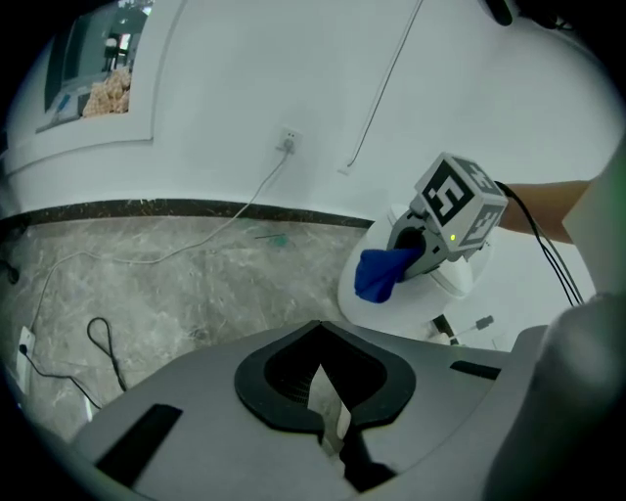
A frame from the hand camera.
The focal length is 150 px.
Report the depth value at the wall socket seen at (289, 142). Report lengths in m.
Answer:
The camera is 0.535 m from the wall socket seen at (289, 142).
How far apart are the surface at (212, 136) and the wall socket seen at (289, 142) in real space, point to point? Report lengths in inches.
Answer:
Approximately 11.9 in.
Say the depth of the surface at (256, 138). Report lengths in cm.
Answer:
Somewhere near 47.7 cm.
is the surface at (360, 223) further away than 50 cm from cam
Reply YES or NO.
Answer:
YES.
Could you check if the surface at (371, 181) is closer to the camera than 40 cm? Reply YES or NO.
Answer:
NO.
